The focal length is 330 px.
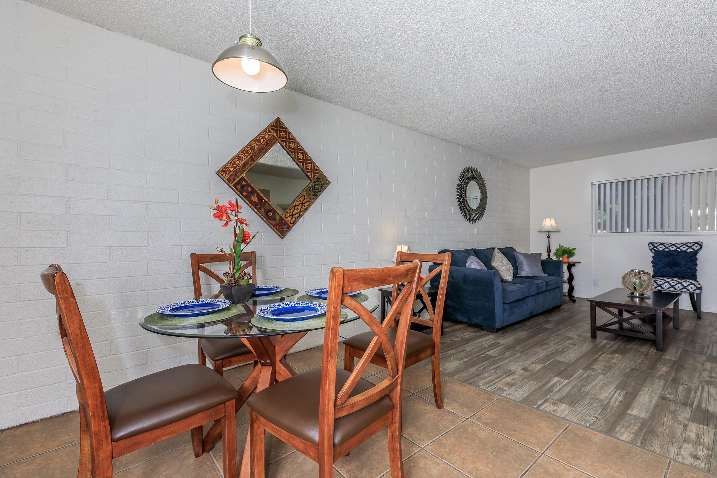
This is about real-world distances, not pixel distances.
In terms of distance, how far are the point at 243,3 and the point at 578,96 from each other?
3.12m

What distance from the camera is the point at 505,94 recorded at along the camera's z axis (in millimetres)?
3219

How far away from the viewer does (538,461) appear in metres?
1.60

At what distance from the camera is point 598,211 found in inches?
225

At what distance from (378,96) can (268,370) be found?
2.73 m

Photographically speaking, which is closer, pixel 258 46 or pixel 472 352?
pixel 258 46

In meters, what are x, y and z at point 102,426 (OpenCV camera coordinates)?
(-0.84, 0.61, 1.08)

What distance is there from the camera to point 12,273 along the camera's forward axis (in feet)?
6.34

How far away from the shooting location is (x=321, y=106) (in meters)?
3.36

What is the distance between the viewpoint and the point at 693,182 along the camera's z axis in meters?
4.84

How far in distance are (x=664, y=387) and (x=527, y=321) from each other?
1.88 metres

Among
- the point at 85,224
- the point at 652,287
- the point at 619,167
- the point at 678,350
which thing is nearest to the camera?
the point at 85,224

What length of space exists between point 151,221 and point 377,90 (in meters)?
2.25

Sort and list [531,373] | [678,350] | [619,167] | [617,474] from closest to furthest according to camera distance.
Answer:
[617,474] < [531,373] < [678,350] < [619,167]

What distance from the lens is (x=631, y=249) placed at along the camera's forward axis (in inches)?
210

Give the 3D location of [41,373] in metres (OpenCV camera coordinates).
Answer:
(-1.93, 0.82, 2.01)

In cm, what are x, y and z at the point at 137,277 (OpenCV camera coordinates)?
(-154, 27, 231)

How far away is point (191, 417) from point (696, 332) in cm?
501

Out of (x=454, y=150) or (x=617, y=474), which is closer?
(x=617, y=474)

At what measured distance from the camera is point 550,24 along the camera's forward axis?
7.10 ft

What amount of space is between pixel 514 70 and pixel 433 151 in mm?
1877

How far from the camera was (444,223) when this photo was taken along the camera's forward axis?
474 centimetres
